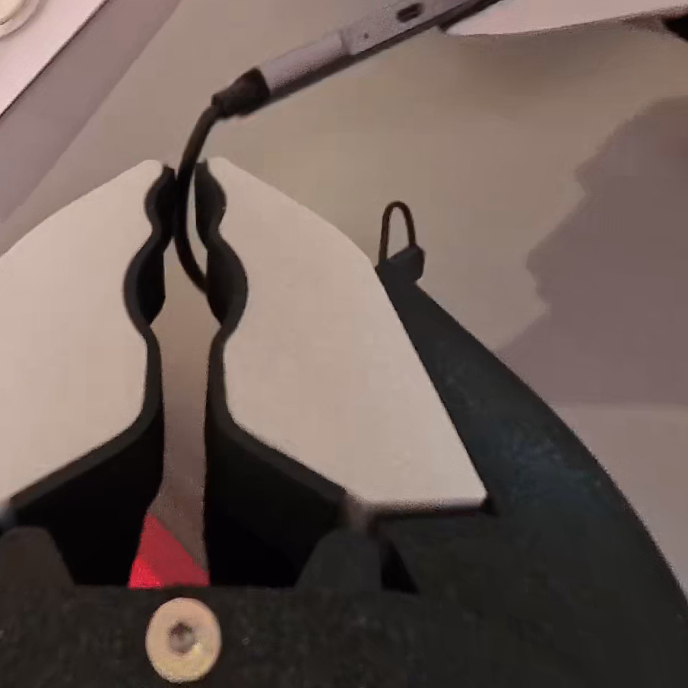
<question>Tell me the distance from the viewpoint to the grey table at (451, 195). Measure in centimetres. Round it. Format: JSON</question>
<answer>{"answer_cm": 35}</answer>
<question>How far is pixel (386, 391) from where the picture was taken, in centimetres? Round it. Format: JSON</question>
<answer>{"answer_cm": 8}</answer>
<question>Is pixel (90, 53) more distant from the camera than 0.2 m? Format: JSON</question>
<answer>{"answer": true}</answer>
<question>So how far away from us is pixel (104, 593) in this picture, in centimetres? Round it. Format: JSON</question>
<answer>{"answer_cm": 5}</answer>
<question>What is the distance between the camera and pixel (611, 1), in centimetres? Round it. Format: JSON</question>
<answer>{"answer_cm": 17}</answer>
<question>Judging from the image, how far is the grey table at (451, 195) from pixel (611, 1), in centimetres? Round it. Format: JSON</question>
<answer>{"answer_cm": 19}</answer>
